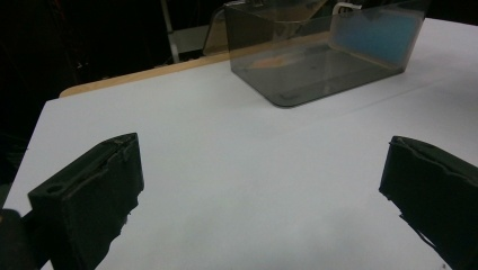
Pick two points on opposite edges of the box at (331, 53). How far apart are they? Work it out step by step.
Physical span ≈ 25.4 cm
Endpoints: (230, 53), (410, 53)
Span in pixels = 410 − 230 = 180 px
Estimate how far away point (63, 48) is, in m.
1.122
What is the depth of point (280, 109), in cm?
29.8
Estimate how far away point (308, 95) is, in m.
0.298
